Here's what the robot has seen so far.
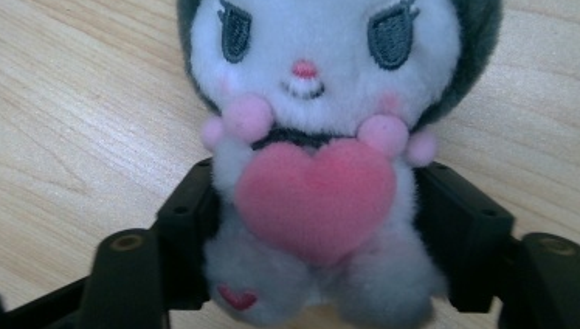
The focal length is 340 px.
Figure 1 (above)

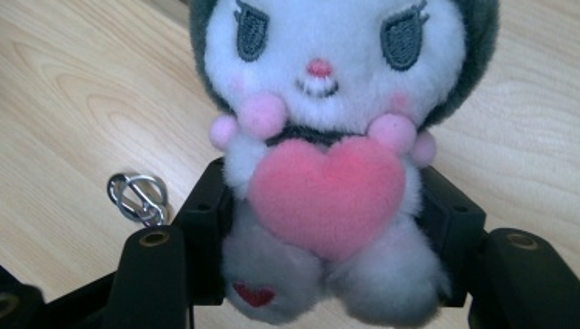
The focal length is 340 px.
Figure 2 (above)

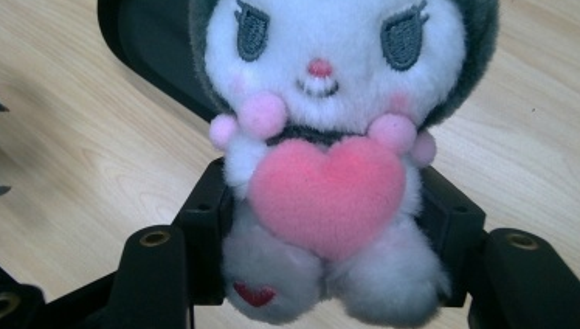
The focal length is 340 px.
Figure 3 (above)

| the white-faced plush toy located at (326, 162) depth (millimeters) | 60 |
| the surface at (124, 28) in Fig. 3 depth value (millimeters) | 332 |
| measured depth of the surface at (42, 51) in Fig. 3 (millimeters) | 343 |
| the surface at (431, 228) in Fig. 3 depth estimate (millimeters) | 77 |
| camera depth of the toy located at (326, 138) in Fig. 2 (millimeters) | 63 |
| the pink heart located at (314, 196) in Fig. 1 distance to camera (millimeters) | 58 |
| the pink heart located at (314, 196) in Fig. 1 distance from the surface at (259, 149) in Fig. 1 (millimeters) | 15 |
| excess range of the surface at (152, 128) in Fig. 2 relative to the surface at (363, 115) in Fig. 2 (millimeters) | 167 |
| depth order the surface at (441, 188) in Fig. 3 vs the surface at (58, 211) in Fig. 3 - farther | surface at (58, 211) in Fig. 3 |
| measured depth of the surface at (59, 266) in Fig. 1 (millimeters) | 122 |
